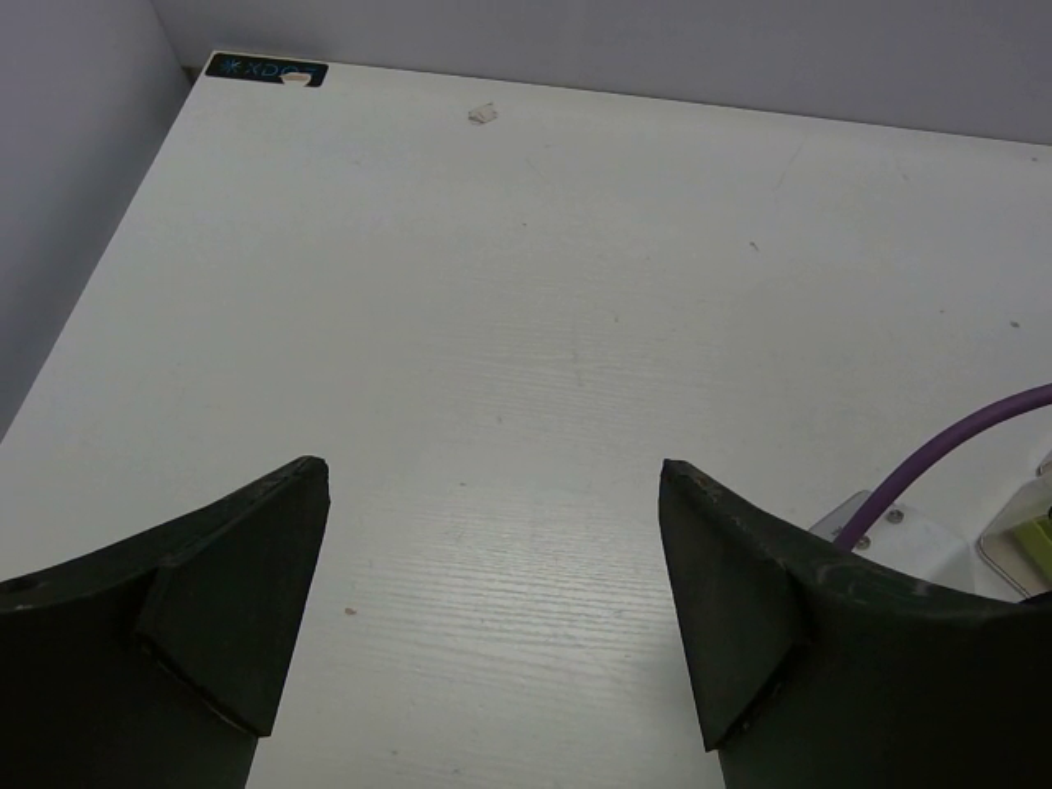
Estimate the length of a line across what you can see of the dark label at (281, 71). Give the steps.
Actual span ~ 11.2 cm
Endpoints: (210, 64), (324, 76)
Span in pixels = sqrt((324 - 210)**2 + (76 - 64)**2) = 115 px
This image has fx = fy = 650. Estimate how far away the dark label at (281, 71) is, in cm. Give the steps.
Depth = focal length * actual span / span in pixels = 650 * 11.2 / 115 = 63.3 cm
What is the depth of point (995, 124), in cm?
59.2
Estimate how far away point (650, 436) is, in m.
0.438
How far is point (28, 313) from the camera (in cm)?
47.9
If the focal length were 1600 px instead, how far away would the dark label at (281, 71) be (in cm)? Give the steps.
Depth = focal length * actual span / span in pixels = 1600 * 11.2 / 115 = 155.8 cm
